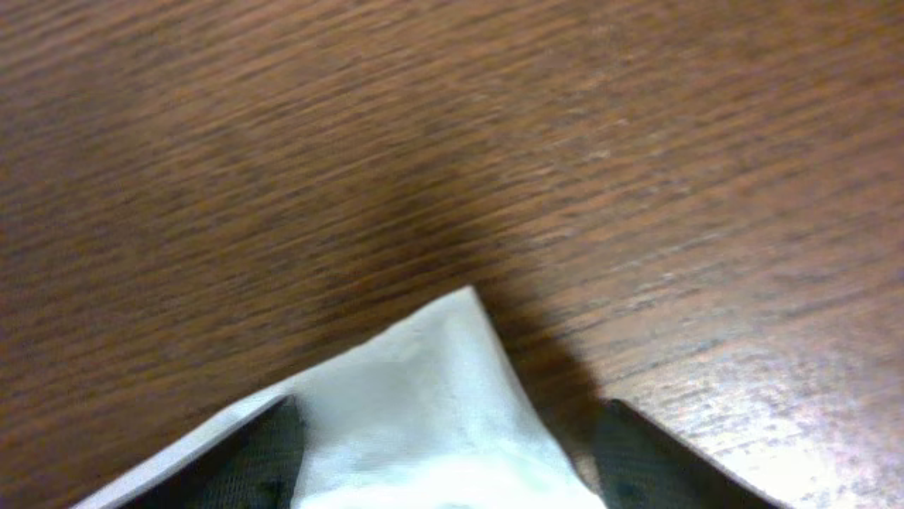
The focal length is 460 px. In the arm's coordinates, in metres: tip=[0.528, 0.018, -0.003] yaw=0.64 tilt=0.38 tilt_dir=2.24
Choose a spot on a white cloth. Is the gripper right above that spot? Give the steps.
White cloth: pixel (428, 439)
Going straight down, the gripper lands at: (447, 417)
Error right in the image ≈ -0.004 m
Error up in the image ≈ -0.006 m
Image right, in the arm's axes = (cos(yaw), sin(yaw)) = (cos(0.64), sin(0.64)) = (0.802, 0.597)
Image up, in the arm's axes = (-sin(yaw), cos(yaw)) = (-0.597, 0.802)
Move = error right × image right + error up × image up = -0.004 × (0.802, 0.597) + (-0.006) × (-0.597, 0.802) = (0.000, -0.007) m
New position = tip + move = (0.528, 0.018) + (0.000, -0.007) = (0.528, 0.011) m
Length of the move = √(0.000² + (-0.007)²) = 0.007 m
Lined up (within 0.02 m)? 0.007 < 0.02, so yes
